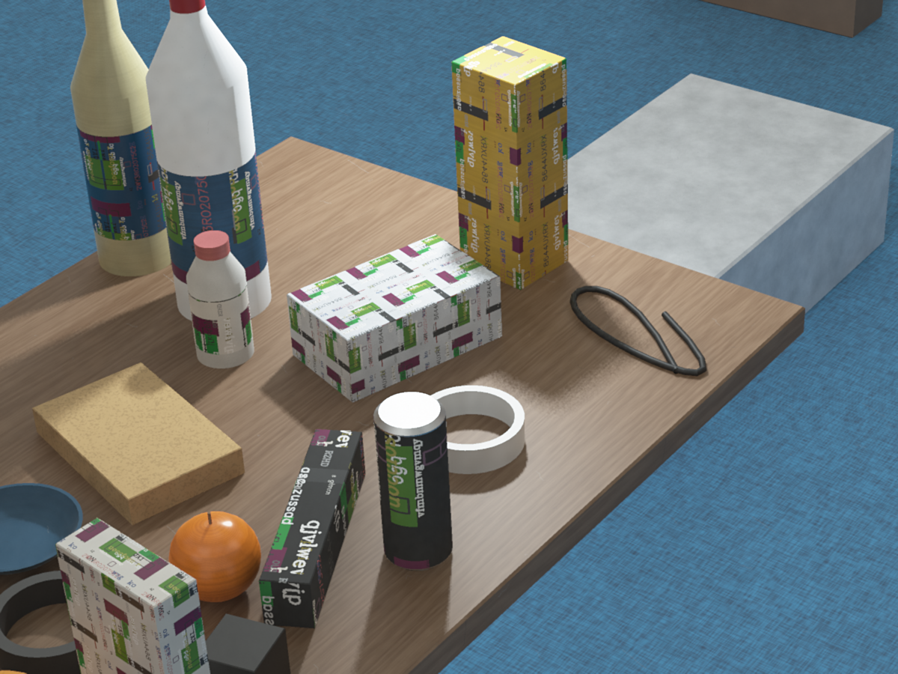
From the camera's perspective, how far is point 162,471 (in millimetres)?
1537

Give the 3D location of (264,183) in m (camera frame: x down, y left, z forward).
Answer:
(-0.159, 0.191, 1.990)

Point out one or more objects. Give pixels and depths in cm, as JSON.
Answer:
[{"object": "can", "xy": [414, 481], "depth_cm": 141.1}]

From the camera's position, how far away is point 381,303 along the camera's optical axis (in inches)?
65.45

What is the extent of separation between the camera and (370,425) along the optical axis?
1623 millimetres

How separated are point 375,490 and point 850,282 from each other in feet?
5.696

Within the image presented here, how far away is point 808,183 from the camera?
116.32 inches

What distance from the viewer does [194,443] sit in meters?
1.567

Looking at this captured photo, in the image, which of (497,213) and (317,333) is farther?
(497,213)

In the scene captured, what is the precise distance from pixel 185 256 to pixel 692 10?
250.6cm

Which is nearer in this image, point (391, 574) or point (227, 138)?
point (391, 574)

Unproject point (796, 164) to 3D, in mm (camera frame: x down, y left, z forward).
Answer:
(-270, -544, 3008)

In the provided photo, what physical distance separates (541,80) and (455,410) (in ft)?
1.011

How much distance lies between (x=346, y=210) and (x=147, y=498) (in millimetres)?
504

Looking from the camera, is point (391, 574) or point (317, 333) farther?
point (317, 333)

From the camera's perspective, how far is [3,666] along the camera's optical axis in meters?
1.385

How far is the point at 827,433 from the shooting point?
277.8cm

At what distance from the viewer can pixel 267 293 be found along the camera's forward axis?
1.785 m
